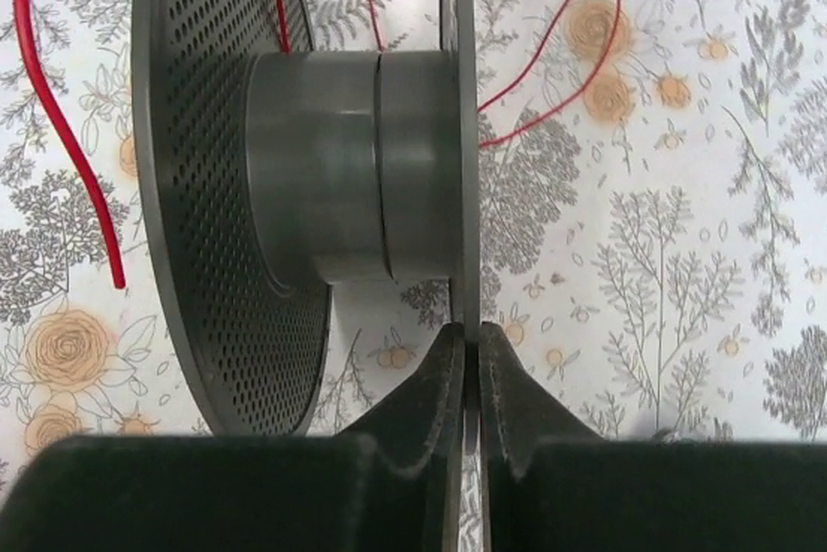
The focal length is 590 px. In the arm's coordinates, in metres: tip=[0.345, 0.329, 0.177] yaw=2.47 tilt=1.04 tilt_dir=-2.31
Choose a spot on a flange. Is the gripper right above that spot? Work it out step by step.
Flange: at (301, 172)
Spot straight below the gripper: (445, 350)
Error right in the image ≈ -0.049 m
Error up in the image ≈ 0.049 m
Image right, in the arm's axes = (cos(yaw), sin(yaw)) = (cos(2.47), sin(2.47)) = (-0.783, 0.622)
Image up, in the arm's axes = (-sin(yaw), cos(yaw)) = (-0.622, -0.783)
Move = error right × image right + error up × image up = -0.049 × (-0.783, 0.622) + 0.049 × (-0.622, -0.783) = (0.008, -0.069) m
Goal = tip + move = (0.345, 0.329) + (0.008, -0.069) = (0.353, 0.260) m
Length of the move = √(0.008² + (-0.069)²) = 0.069 m
Lined up (within 0.02 m)? 0.069 ≥ 0.02, so no
